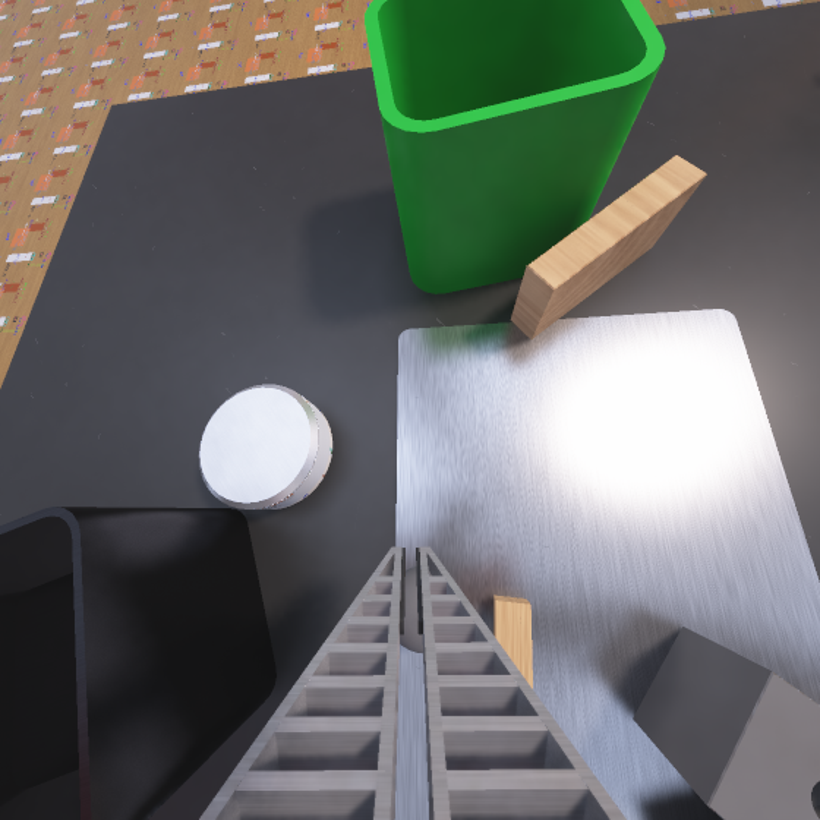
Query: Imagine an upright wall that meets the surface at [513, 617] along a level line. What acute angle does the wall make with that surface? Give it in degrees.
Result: 90°.
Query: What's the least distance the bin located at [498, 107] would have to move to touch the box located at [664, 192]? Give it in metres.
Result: 0.010m.
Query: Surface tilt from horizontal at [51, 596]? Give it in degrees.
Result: 0°.
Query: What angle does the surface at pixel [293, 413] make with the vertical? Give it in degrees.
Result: 90°.
